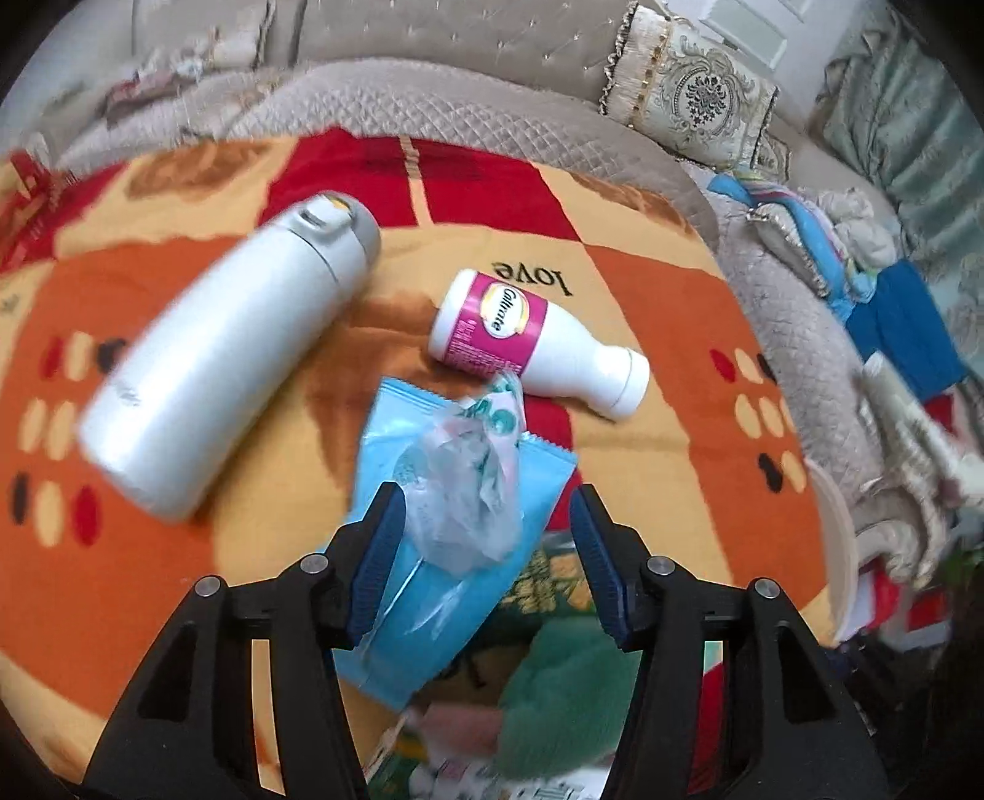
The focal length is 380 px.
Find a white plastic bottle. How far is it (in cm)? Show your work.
Position in the image: (490, 326)
Edges: (527, 391), (559, 306)
Size in the image = √((559 - 527)² + (391 - 306)²) = 91 px
True size ≈ 4.3 cm
Distance from the camera = focal length × true size / size in the image = 380 × 4.3 / 91 = 18.0 cm
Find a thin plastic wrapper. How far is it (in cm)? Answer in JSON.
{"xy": [428, 615], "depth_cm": 10.9}
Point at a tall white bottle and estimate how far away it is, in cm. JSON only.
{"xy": [162, 426], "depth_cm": 9.3}
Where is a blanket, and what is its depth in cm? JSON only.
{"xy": [705, 468], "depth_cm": 21.0}
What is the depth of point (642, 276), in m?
0.292
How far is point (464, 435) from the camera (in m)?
0.112
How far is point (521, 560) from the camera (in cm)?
12.5
